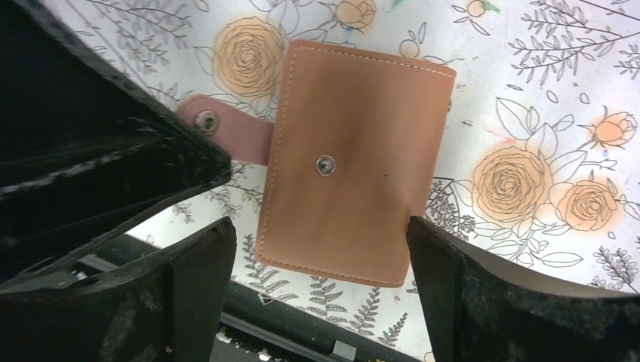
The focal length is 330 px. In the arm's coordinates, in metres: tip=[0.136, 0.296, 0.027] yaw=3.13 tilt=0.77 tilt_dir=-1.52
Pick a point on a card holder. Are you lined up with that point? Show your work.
Card holder: at (358, 130)
Spot straight below the gripper: (321, 224)
Error right in the image ≈ 0.017 m
Error up in the image ≈ 0.042 m
Image right, in the arm's axes = (cos(yaw), sin(yaw)) = (cos(3.13), sin(3.13)) = (-1.000, 0.012)
Image up, in the arm's axes = (-sin(yaw), cos(yaw)) = (-0.012, -1.000)
Move = error right · image right + error up · image up = 0.017 · (-1.000, 0.012) + 0.042 · (-0.012, -1.000) = (-0.018, -0.042) m
Goal = tip + move = (0.136, 0.296) + (-0.018, -0.042) = (0.118, 0.254) m
Distance to move = √((-0.018)² + (-0.042)²) = 0.046 m
Lined up (within 0.02 m)? 0.046 ≥ 0.02, so no
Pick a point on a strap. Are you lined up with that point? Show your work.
Strap: at (243, 133)
Spot straight below the gripper: (321, 224)
Error right in the image ≈ -0.031 m
Error up in the image ≈ 0.041 m
Image right, in the arm's axes = (cos(yaw), sin(yaw)) = (cos(3.13), sin(3.13)) = (-1.000, 0.012)
Image up, in the arm's axes = (-sin(yaw), cos(yaw)) = (-0.012, -1.000)
Move = error right · image right + error up · image up = -0.031 · (-1.000, 0.012) + 0.041 · (-0.012, -1.000) = (0.031, -0.041) m
Goal = tip + move = (0.136, 0.296) + (0.031, -0.041) = (0.167, 0.255) m
Distance to move = √(0.031² + (-0.041)²) = 0.051 m
Lined up (within 0.02 m)? 0.051 ≥ 0.02, so no
